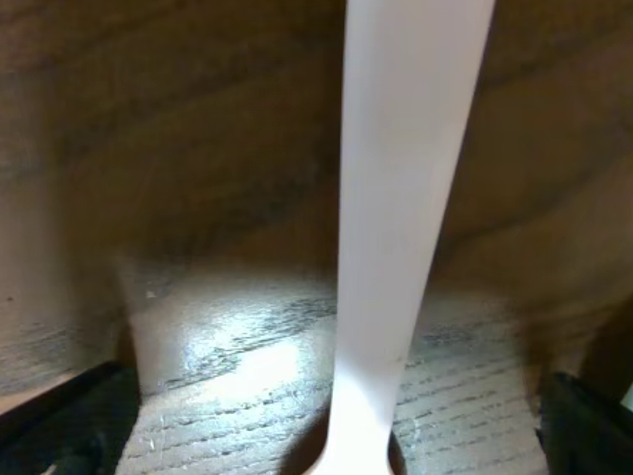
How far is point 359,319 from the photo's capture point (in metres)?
0.091

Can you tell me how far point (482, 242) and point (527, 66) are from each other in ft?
0.105

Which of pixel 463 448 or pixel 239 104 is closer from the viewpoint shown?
pixel 239 104

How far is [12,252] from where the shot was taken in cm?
9.0

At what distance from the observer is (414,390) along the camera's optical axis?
0.321 ft

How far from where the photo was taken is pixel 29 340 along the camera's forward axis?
9.7cm

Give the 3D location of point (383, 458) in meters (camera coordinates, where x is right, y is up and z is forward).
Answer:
(0.015, -0.049, 0.101)

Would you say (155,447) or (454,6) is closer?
(454,6)

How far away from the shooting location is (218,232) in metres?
0.088

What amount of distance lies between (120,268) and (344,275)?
0.043 m

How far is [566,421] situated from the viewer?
83 mm

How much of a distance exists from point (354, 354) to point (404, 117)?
0.158 feet

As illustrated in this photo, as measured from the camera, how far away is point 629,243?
0.086 m

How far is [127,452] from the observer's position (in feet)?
0.347

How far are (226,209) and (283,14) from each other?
0.035 metres

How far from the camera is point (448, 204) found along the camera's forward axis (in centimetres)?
8.4

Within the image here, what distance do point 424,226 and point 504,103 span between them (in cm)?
2.5

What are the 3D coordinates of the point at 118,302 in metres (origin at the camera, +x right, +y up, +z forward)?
(-0.039, -0.013, 0.093)

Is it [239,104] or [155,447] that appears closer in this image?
[239,104]

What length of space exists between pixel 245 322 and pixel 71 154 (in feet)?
0.146

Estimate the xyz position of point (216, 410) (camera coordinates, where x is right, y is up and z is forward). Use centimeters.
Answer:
(-2.2, -3.8, 10.1)
